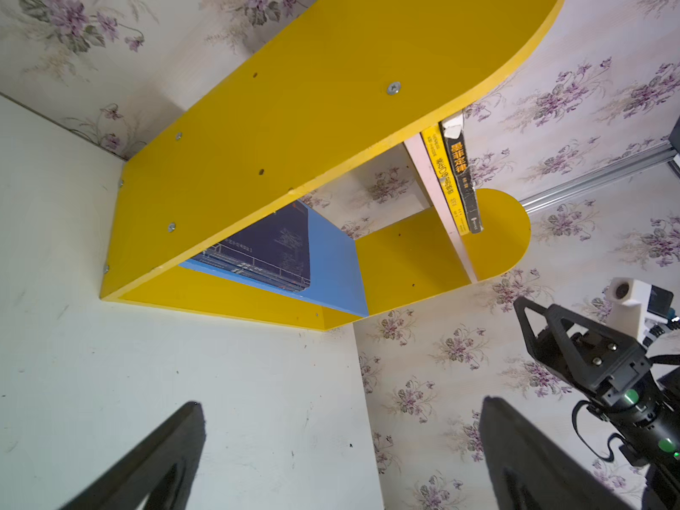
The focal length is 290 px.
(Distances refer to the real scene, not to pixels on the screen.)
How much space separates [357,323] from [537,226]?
64.0 cm

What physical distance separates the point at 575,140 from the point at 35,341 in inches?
39.66

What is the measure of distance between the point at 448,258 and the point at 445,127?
1.615 feet

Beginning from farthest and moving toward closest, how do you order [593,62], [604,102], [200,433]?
[604,102]
[593,62]
[200,433]

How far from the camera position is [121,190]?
41.7 cm

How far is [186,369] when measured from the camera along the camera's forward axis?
0.426 metres

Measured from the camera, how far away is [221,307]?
50.1 centimetres

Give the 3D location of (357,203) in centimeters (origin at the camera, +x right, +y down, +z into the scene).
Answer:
(4.6, -12.7, 75.1)

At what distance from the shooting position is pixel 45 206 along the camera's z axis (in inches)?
13.52

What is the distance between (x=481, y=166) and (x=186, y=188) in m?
0.658

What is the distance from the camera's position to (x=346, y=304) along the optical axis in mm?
626

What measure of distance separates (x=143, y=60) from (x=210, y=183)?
8.69 inches

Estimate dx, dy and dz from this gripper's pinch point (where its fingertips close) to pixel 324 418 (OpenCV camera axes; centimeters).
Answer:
(-3.7, 30.2, 56.7)

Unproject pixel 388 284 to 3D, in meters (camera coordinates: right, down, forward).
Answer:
(0.122, 0.069, 0.710)

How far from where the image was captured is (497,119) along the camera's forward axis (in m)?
0.588

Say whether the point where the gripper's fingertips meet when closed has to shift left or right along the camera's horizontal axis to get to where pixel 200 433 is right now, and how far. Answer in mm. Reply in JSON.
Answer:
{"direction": "left", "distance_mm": 46}

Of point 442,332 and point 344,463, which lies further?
point 442,332

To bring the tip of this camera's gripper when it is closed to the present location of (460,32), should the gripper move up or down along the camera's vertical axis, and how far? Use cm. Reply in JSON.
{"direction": "up", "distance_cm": 19.5}

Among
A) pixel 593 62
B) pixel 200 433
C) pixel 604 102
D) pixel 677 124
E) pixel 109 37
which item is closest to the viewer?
pixel 200 433

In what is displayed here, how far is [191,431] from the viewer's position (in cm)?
8.7

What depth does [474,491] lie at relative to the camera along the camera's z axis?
2.454ft

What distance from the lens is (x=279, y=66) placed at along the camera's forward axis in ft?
0.980

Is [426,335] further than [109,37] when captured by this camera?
Yes

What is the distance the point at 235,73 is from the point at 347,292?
441mm

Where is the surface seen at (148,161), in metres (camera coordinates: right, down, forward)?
(-0.265, -0.121, 0.399)

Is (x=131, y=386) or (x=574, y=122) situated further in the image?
(x=574, y=122)

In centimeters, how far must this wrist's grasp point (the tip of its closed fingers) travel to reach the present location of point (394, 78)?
21.7
